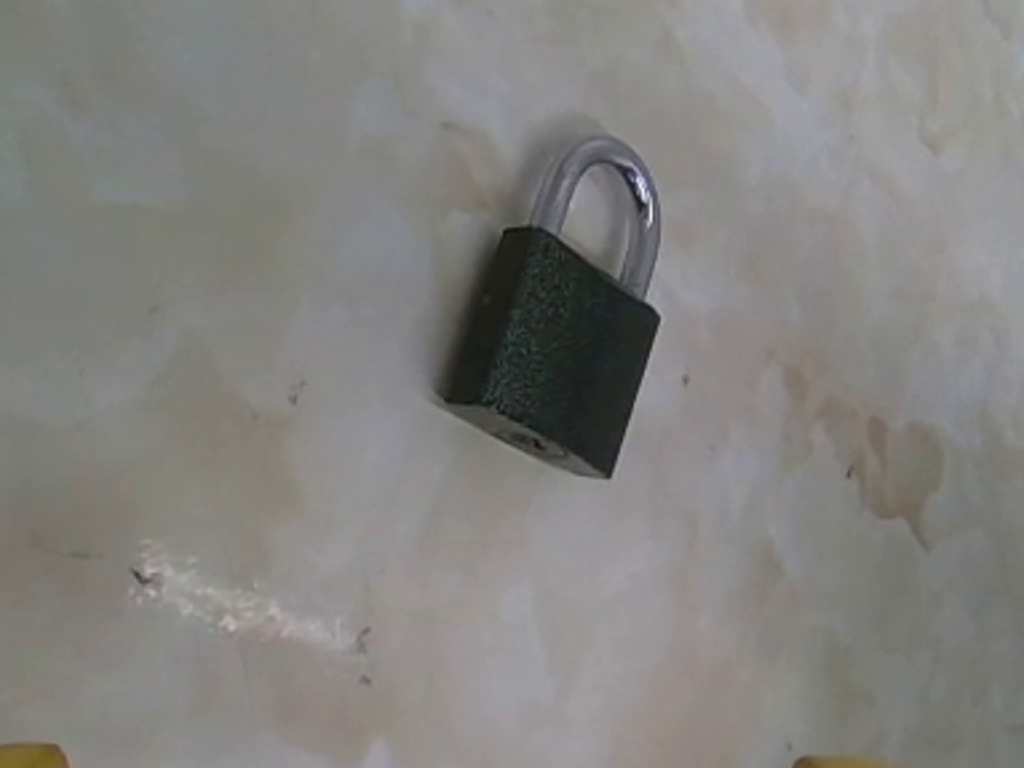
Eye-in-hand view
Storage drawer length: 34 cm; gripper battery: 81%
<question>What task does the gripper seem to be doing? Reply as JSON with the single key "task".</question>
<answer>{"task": "reaching to pick up the padlock"}</answer>
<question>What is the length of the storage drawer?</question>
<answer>The storage drawer is 34 cm long.</answer>
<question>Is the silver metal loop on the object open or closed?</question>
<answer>The metal loop is closed, with both ends in the body.</answer>
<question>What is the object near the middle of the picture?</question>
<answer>A dark green padlock</answer>
